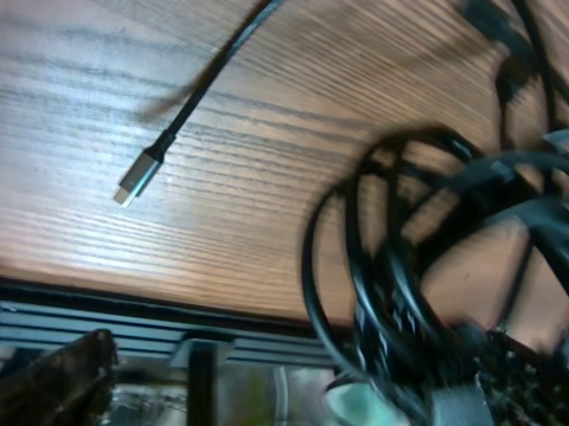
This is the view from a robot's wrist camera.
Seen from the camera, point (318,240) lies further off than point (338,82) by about 8.7 centimeters.
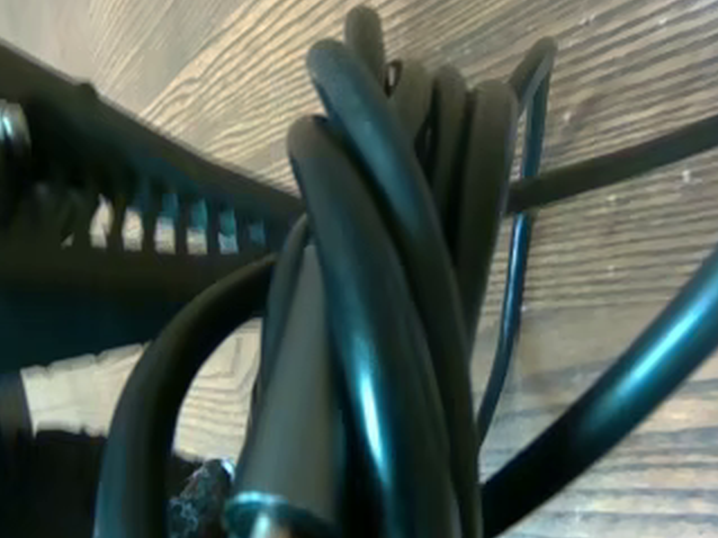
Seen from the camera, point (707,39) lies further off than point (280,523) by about 10.5 centimeters.
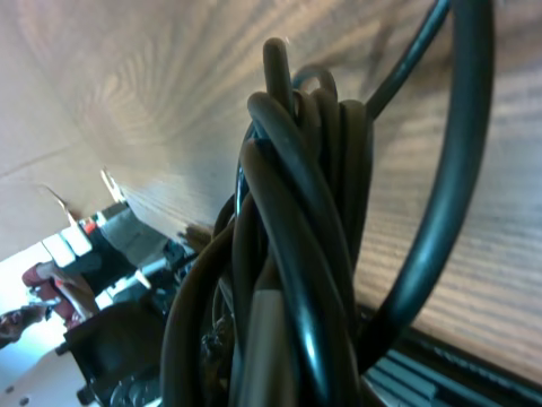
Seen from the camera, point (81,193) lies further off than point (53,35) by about 26.7 centimeters.
